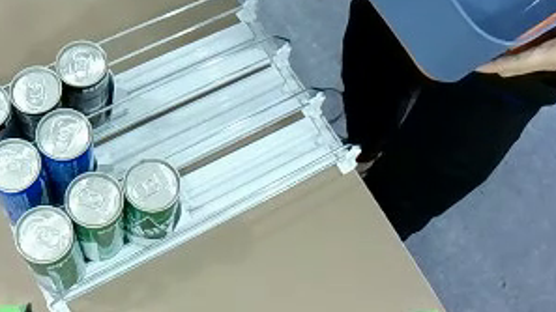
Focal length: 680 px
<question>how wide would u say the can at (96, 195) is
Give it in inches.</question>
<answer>1.7 in</answer>
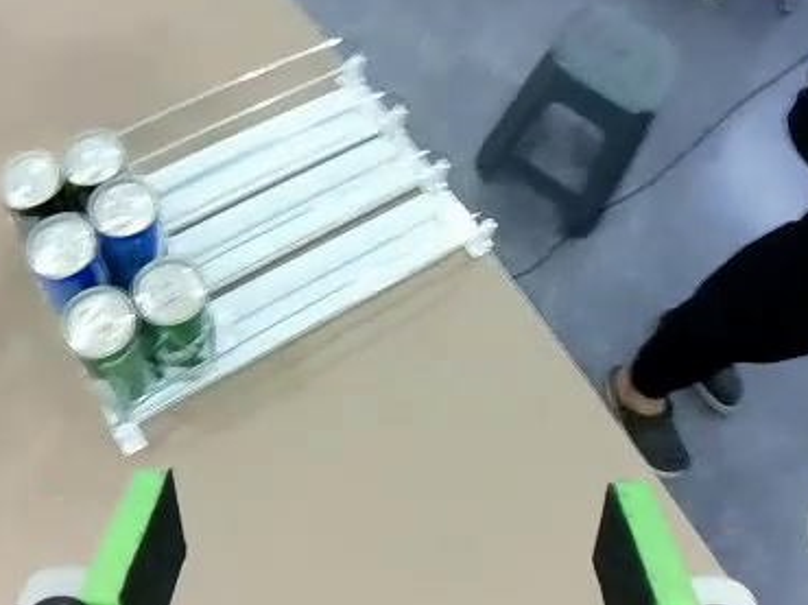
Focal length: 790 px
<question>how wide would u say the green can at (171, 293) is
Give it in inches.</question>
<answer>1.8 in</answer>
